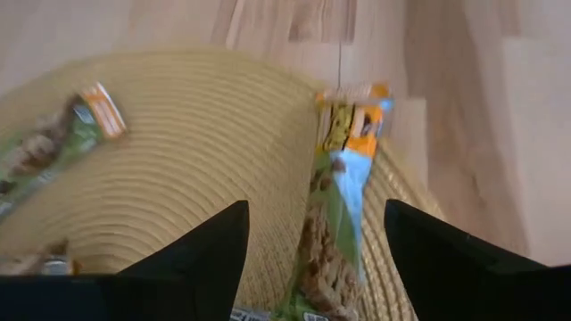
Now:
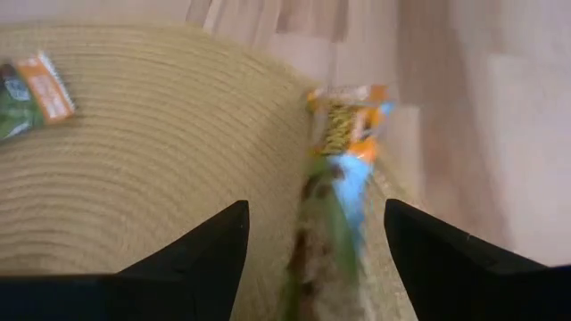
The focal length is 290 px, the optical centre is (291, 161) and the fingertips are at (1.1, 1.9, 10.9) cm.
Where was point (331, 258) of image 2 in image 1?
[332, 241]
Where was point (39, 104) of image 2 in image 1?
[100, 125]
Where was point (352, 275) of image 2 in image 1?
[353, 257]
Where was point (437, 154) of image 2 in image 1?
[445, 144]
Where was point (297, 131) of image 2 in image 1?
[308, 131]
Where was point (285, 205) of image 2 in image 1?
[298, 197]
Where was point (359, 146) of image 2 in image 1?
[359, 142]
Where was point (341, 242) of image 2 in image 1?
[341, 229]
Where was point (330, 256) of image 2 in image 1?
[331, 240]
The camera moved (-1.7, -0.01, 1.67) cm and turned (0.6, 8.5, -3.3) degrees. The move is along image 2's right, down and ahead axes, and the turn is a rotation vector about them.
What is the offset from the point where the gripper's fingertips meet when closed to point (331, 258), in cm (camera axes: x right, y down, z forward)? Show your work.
Match in image 1: (332, 241)
Lens distortion: small
Without the rotation = (332, 241) rotated by (-0.6, -8.5, 3.3) degrees = (284, 245)
Parallax in x = 284 - 331 = -47 px
Pixels from centre = 284 - 291 = -7 px
Depth = (focal length * move right - pixels from centre * move ahead) / parallax = (290 * (-1.7) - (-7) * 1.67) / (-47) = (-493 - (-11.69)) / (-47) = -481.31 / (-47) = 10.2 cm
Right of the camera = (x - centre x) * depth / focal length = (331 - 291) * 10.2 / 290 = 1.4 cm
Down from the camera = (y - centre y) * depth / focal length = (258 - 161) * 10.2 / 290 = 3.4 cm
From the fingertips = (right, down, depth) - fingertips = (1.4, 3.4, 10.2) - (1.1, 1.9, 10.9) = (0.3, 1.5, -0.7) cm
Would the fingertips close on that exact spot? maybe
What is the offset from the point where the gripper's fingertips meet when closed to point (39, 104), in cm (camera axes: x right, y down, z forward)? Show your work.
Match in image 1: (100, 125)
Lens distortion: small
Without the rotation = (100, 125) rotated by (-0.6, -8.5, 3.3) degrees = (34, 110)
Parallax in y = 110 - 104 = 6 px, too small to triangulate
Estimated depth: about 14.0 cm
Right of the camera = (x - centre x) * depth / focal length = (39 - 291) * 14.0 / 290 = -12.2 cm
Down from the camera = (y - centre y) * depth / focal length = (104 - 161) * 14.0 / 290 = -2.8 cm
From the fingertips = (right, down, depth) - fingertips = (-12.2, -2.8, 14.0) - (1.1, 1.9, 10.9) = (-13.3, -4.7, 3.1) cm
Would the fingertips close on that exact spot? no
